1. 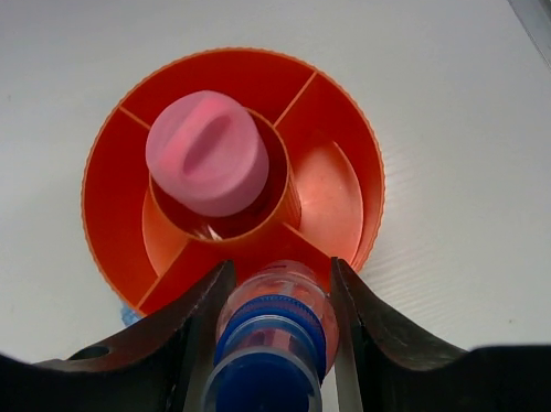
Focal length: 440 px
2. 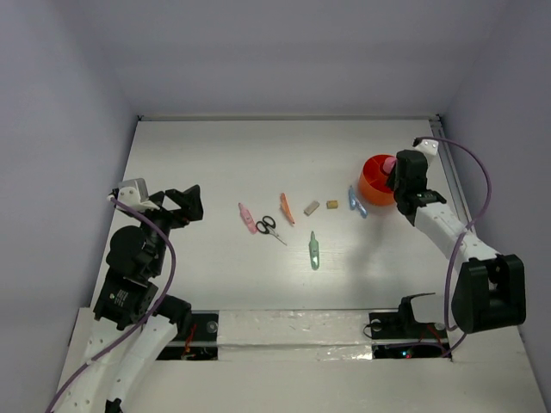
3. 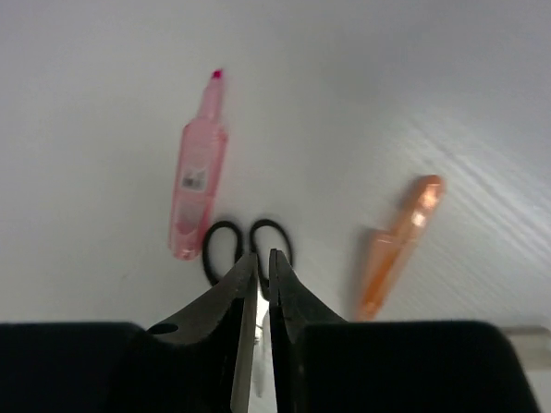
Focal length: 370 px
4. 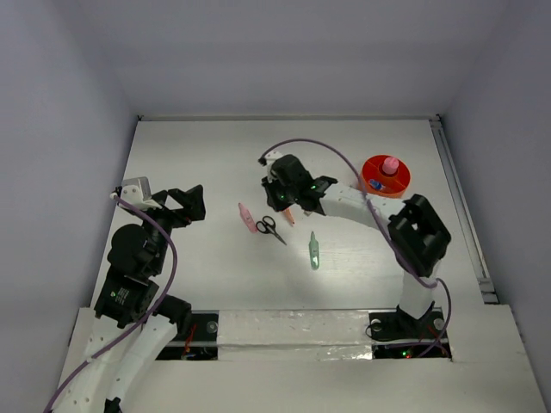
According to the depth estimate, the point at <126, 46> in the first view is 34.2 centimetres from the camera.
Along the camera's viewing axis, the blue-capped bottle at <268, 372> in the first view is 8.0 centimetres out.
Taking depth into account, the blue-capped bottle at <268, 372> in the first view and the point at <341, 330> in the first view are 2.7 centimetres apart.
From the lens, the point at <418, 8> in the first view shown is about 32.8 centimetres away.
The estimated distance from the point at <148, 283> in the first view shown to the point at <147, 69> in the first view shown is 18.0 centimetres.
